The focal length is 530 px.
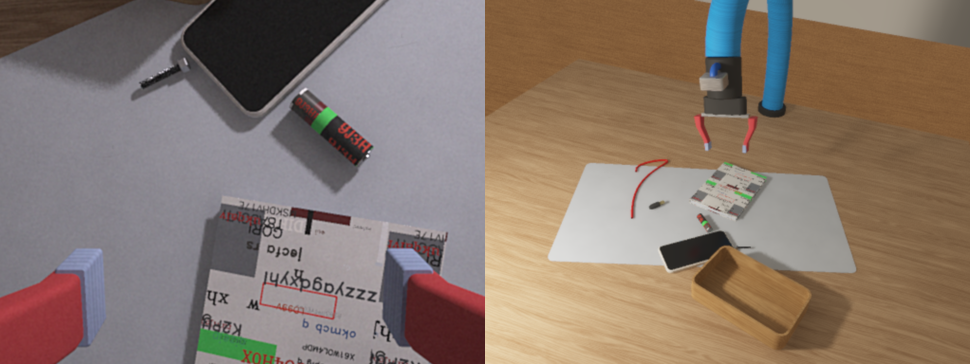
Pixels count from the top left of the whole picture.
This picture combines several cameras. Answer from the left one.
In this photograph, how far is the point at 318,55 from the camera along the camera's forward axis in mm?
296

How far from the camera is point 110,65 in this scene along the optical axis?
0.330m

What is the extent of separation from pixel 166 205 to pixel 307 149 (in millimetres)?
90

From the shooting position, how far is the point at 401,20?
0.296 metres

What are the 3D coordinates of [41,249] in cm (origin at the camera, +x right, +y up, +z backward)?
(-12.6, -4.2, -33.3)

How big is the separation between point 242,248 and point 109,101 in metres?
0.124

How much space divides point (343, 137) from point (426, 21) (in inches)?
3.17

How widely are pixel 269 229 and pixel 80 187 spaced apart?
0.403 feet

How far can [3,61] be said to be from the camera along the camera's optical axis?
0.346 metres

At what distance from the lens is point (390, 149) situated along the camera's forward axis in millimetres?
293

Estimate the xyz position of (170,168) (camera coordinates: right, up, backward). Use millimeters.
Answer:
(-43, 8, -318)

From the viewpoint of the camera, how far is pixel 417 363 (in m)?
0.273

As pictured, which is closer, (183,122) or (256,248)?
(256,248)

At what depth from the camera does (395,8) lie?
0.973 ft

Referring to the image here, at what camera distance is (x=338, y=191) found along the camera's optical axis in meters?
0.297
